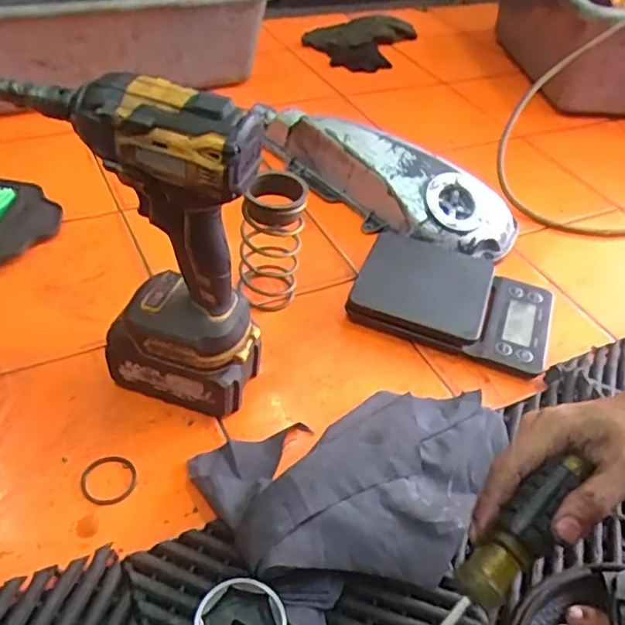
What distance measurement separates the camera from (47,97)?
386 millimetres

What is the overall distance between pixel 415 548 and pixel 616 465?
5.61 inches

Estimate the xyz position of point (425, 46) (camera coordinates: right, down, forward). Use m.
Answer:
(0.216, -0.511, 1.177)

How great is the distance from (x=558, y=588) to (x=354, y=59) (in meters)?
0.897

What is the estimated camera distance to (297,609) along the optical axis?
15.05 inches

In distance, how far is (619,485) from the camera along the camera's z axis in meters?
0.348

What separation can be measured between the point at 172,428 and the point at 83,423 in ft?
0.228

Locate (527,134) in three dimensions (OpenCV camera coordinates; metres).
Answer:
(0.312, -0.258, 0.894)

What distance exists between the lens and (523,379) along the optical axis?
560 mm

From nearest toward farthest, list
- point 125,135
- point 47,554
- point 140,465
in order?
point 125,135 < point 47,554 < point 140,465

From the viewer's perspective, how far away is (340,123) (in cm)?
72.4

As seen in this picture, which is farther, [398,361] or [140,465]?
[398,361]

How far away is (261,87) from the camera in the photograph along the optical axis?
0.998 meters

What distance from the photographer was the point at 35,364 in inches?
20.69

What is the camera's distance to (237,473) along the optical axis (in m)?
0.461

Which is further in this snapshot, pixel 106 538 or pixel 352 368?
pixel 352 368

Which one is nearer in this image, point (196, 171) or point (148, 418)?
point (196, 171)

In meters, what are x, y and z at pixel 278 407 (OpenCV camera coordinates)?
(-0.028, 0.079, 0.513)

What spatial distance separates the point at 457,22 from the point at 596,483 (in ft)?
3.727

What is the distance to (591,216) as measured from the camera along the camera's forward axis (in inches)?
30.44

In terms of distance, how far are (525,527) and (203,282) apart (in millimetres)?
258

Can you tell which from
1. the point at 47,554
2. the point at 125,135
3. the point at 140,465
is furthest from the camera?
the point at 140,465

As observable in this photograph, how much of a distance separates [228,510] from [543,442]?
212 millimetres
